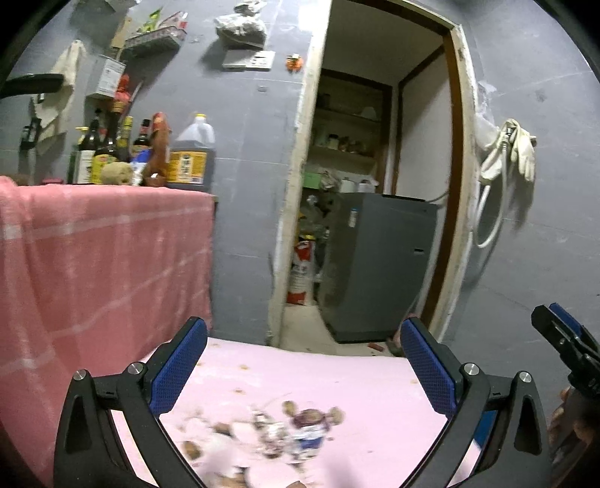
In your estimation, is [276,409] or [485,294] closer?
[276,409]

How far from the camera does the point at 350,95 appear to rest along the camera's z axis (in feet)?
5.784

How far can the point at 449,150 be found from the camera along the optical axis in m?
1.031

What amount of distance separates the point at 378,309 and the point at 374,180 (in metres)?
1.212

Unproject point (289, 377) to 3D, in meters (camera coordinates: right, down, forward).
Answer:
(-0.017, 0.184, 0.306)

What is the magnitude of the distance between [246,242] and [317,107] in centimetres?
168.4

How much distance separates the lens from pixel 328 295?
4.712ft

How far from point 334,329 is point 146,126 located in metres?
1.315

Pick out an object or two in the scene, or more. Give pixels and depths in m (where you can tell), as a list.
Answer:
- grey appliance (379, 263): 1.145 m
- pink cloth (98, 255)
- pink-covered table (338, 379): 0.311 m

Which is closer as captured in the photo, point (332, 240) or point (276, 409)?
point (276, 409)

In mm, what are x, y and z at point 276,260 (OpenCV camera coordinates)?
(-80, 23, 732)

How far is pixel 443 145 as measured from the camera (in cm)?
108.6

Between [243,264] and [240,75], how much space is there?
0.640 metres

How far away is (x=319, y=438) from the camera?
0.176 m

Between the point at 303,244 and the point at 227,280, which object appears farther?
the point at 303,244

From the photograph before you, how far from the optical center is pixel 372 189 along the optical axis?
1886 mm

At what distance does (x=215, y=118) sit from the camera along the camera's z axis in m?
0.606

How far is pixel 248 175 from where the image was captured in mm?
662
